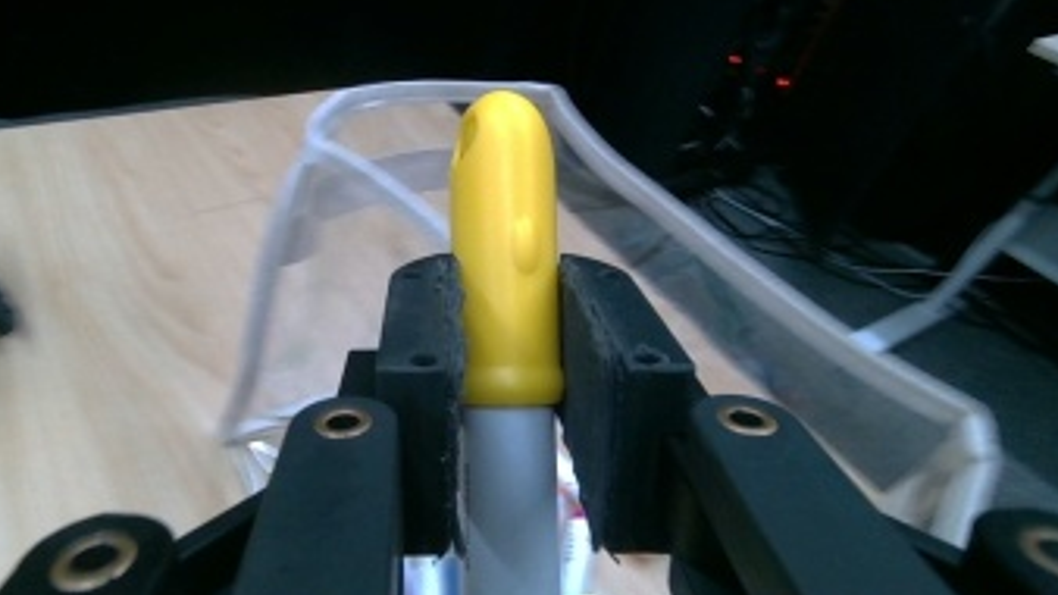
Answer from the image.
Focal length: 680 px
need width of the yellow-capped marker
[millimeters]
roughly 15 millimeters
Estimate how far from the lens the yellow-capped marker is. [millimeters]
Around 107 millimeters.
